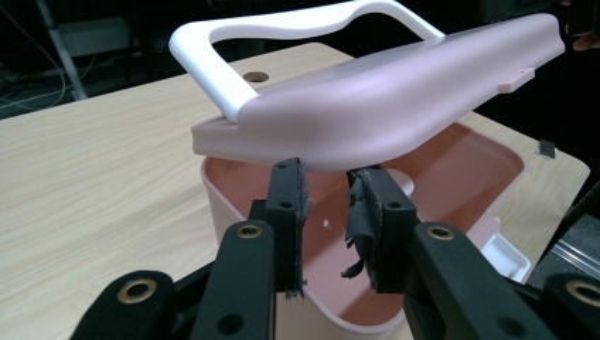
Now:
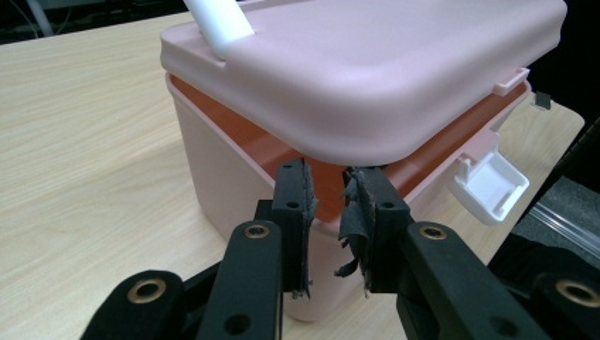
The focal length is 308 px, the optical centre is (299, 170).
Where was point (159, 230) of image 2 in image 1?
hidden
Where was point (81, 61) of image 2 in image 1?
[112, 123]
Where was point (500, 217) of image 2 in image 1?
hidden
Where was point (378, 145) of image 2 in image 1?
moved
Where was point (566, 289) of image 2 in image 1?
on the gripper
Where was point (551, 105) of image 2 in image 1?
[555, 154]
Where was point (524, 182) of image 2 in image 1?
[525, 262]
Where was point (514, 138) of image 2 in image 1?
[521, 189]
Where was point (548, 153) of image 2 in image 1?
[555, 204]
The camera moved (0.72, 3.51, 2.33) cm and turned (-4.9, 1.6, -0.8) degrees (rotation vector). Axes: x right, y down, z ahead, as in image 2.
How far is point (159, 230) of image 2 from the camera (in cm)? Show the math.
In image 1: hidden, so can't triangulate
Estimated depth ≈ 25.0 cm
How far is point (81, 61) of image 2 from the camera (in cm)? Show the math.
In image 1: (112, 123)
Lens distortion: small
Without the rotation = (112, 123) rotated by (4.9, -1.6, 0.8) degrees = (97, 92)
Disparity in y = 92 − 61 = 31 px
Pixels from centre = 92 − 170 = -78 px
Depth = (focal length × move down − pixels from centre × move ahead) ÷ disparity = (308 × 3.51 − (-78) × 2.33) ÷ 31 = (1081.08 − (-181.74)) ÷ 31 = 1262.82 ÷ 31 = 40.7 cm
